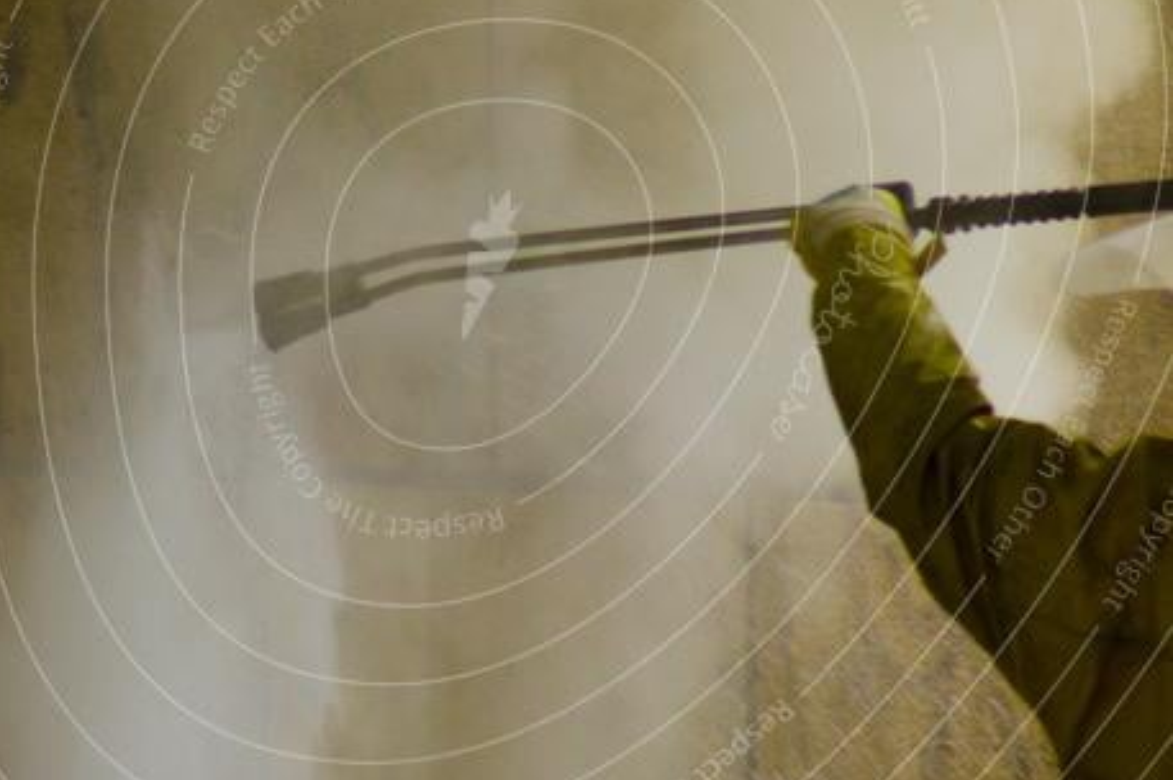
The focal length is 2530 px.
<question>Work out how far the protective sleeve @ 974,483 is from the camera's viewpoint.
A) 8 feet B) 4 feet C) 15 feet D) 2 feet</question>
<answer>A</answer>
